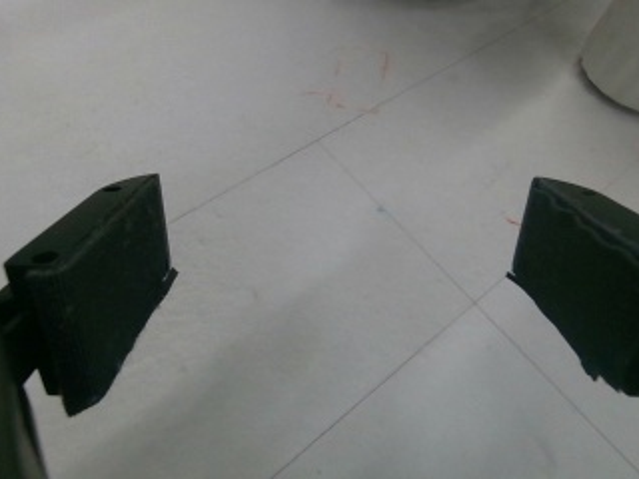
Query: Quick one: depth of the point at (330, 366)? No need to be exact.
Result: ~6 inches
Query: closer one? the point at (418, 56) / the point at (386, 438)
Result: The point at (386, 438)
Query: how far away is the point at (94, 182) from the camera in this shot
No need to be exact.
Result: ~7 inches
